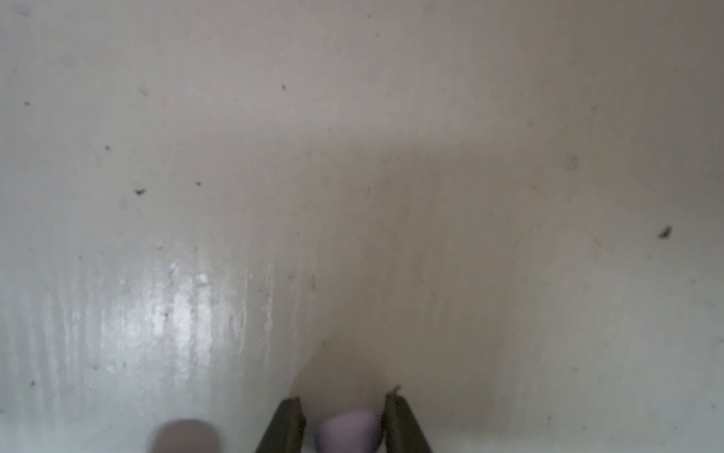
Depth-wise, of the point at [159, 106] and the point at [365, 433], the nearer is the point at [159, 106].
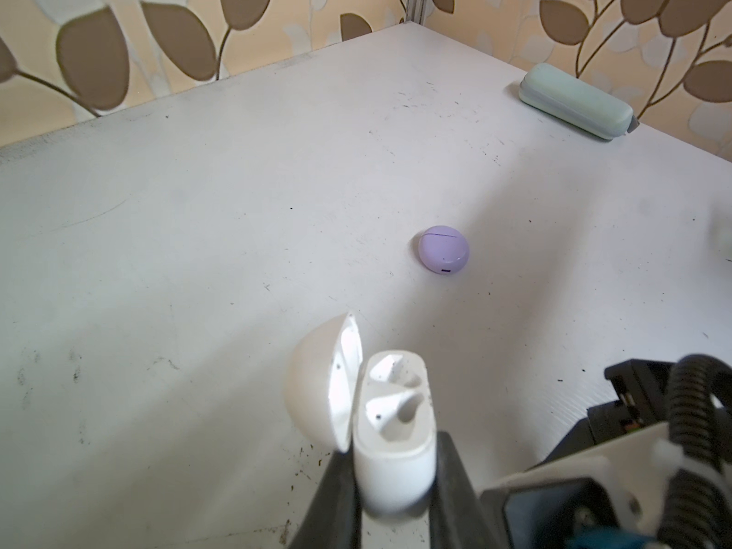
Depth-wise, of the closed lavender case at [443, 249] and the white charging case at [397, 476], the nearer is the white charging case.
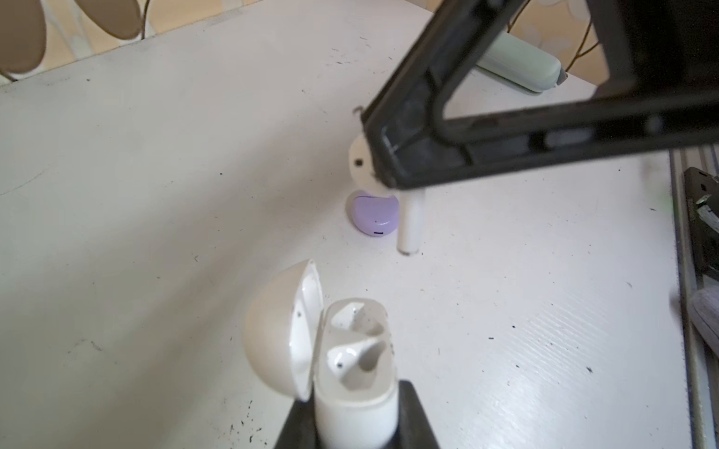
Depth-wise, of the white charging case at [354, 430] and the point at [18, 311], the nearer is the white charging case at [354, 430].
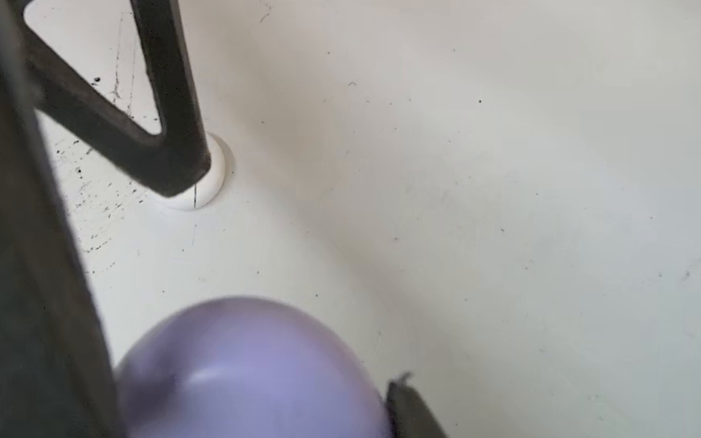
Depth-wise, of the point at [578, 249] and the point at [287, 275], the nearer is the point at [287, 275].
